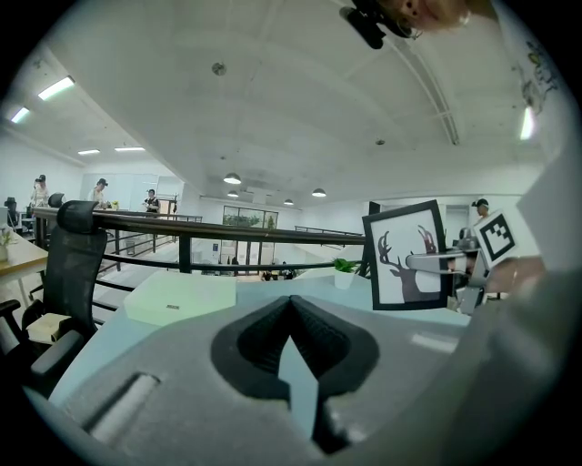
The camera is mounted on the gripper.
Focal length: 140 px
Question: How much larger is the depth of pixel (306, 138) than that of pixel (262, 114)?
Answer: 2.7 ft.

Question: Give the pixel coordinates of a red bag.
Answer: Not in frame.

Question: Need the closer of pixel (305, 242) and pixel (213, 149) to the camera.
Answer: Pixel (305, 242).

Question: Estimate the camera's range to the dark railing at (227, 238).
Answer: 2.2 ft.

